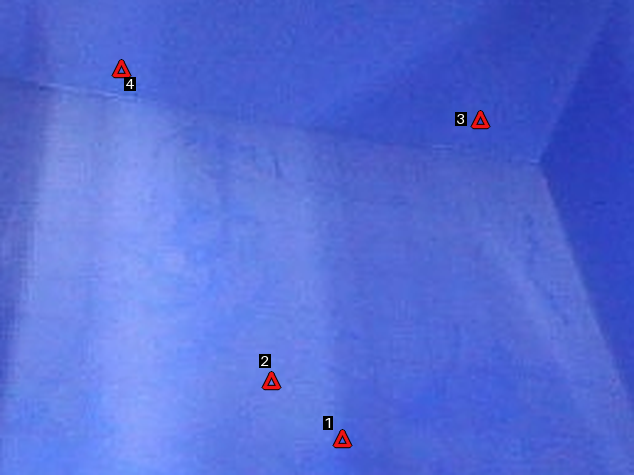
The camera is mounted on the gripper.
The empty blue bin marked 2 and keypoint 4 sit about 22cm from each other.
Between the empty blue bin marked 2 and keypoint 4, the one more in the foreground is the empty blue bin marked 2.
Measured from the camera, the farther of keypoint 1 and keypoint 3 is keypoint 3.
